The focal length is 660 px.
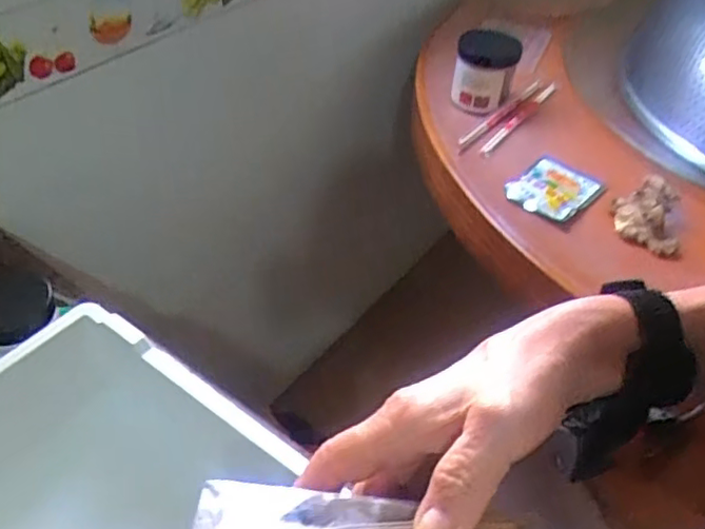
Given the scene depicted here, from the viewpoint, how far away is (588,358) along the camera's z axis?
0.992ft

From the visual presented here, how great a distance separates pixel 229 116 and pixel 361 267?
70.1 cm

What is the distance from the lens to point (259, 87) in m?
1.064

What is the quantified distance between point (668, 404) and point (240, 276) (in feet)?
3.667

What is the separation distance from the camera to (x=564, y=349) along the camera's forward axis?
0.977 ft

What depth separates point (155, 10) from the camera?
772mm

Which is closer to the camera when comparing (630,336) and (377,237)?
(630,336)

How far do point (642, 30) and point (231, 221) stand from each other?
0.813 meters

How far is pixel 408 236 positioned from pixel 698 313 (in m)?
1.461

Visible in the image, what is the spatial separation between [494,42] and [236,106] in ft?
1.321

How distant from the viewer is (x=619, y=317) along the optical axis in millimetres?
309

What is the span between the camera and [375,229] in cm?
169.7

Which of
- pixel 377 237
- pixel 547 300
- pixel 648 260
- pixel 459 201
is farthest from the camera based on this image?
pixel 377 237

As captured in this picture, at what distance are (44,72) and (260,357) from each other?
1025mm

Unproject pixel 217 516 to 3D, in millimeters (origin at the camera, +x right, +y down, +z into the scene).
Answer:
(-54, 102, 266)

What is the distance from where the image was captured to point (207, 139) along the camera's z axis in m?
1.076

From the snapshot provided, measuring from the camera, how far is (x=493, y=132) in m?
0.929

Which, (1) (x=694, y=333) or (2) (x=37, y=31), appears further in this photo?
(2) (x=37, y=31)

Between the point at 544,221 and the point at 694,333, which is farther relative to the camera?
the point at 544,221

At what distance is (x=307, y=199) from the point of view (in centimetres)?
144.6

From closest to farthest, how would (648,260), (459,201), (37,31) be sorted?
(37,31), (648,260), (459,201)

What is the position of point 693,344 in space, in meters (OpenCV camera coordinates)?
(0.163, 0.038, 0.318)

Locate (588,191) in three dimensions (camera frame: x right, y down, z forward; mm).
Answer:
(296, -92, 835)
